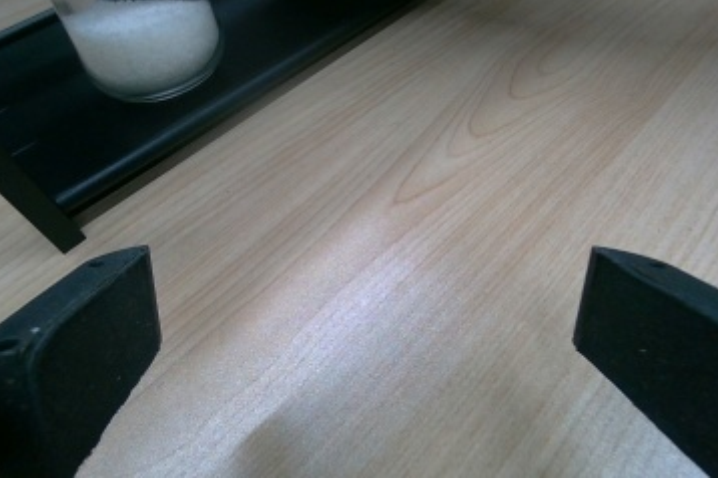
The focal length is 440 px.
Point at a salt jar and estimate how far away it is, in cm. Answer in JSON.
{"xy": [145, 39], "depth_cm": 17.8}
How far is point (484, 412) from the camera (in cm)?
10.7
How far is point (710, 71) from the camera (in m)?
0.171
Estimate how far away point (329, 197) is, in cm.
16.2
